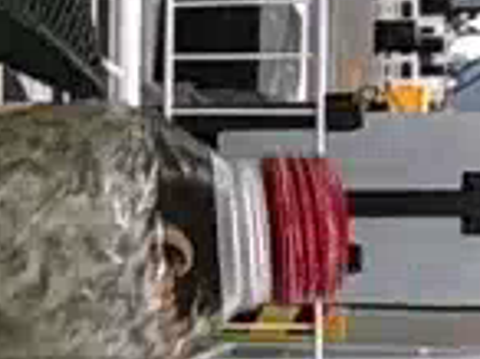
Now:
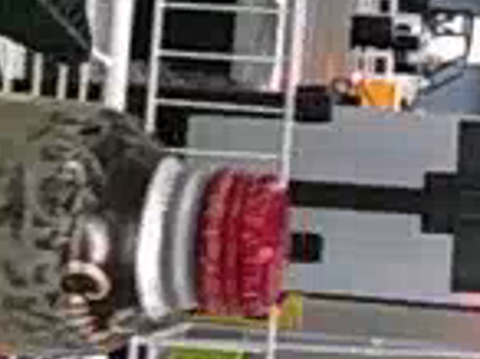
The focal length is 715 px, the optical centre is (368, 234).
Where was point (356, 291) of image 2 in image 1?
[400, 299]
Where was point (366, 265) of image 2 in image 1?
[408, 271]
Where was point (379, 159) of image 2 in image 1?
[413, 164]
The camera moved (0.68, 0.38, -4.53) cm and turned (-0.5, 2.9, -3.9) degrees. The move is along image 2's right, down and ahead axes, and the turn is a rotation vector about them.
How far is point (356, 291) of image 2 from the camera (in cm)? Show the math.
Match in image 1: (400, 299)
Lens distortion: small
With the camera's turn undone = (400, 299) rotated by (0.5, -2.9, 3.9) degrees = (360, 293)
Shift in x = 360 - 356 = 4 px, too small to triangulate
Depth by eye: about 205.3 cm
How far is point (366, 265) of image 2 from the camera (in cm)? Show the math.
Match in image 1: (408, 271)
Lens distortion: small
With the camera's turn undone = (408, 271) rotated by (0.5, -2.9, 3.9) degrees = (369, 266)
Shift in x = 369 - 366 = 3 px, too small to triangulate
Depth by eye: about 205.2 cm
